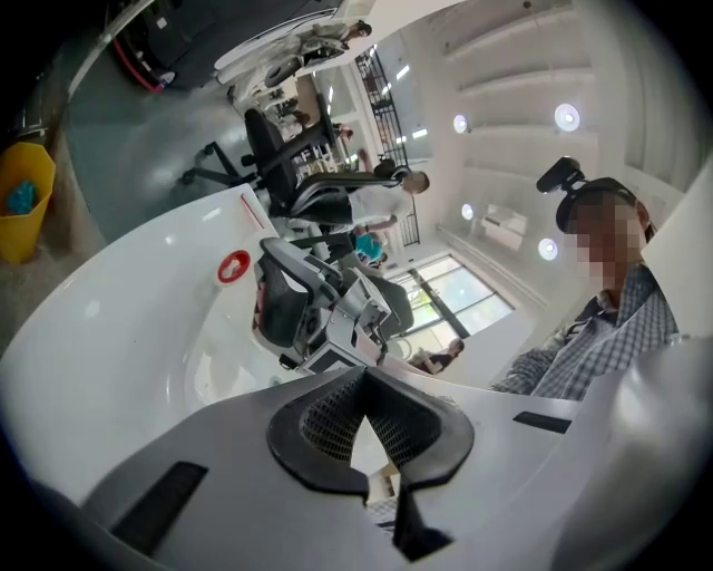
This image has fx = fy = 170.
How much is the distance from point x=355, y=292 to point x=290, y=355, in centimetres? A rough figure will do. They're about 10 centimetres apart.
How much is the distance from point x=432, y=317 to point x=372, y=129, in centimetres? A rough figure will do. They're about 572 centimetres apart.
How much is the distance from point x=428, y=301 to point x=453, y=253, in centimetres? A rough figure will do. They're about 232 centimetres apart.
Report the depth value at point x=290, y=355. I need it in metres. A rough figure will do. I'd say 0.15 metres.
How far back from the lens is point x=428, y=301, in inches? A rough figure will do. The depth is 192 inches.
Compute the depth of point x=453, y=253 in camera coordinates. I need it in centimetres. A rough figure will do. Around 573 centimetres.
